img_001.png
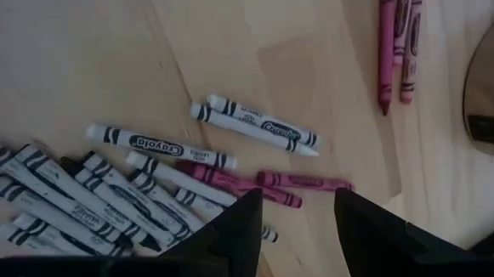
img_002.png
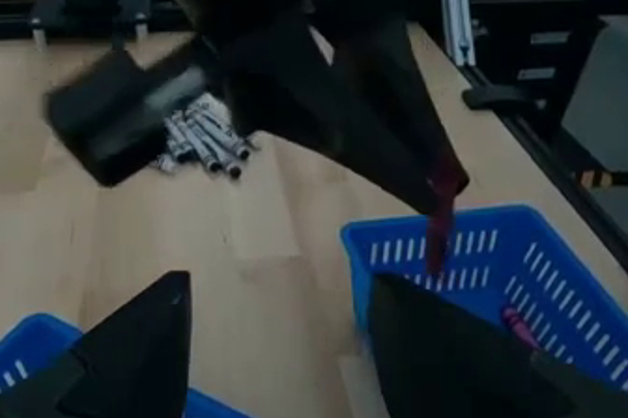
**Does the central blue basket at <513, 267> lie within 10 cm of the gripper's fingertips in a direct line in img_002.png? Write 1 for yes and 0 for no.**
0

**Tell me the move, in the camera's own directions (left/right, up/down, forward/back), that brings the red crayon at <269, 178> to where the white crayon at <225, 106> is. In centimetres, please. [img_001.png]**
2.5 cm to the left, then 4.6 cm up, then 2.4 cm back.

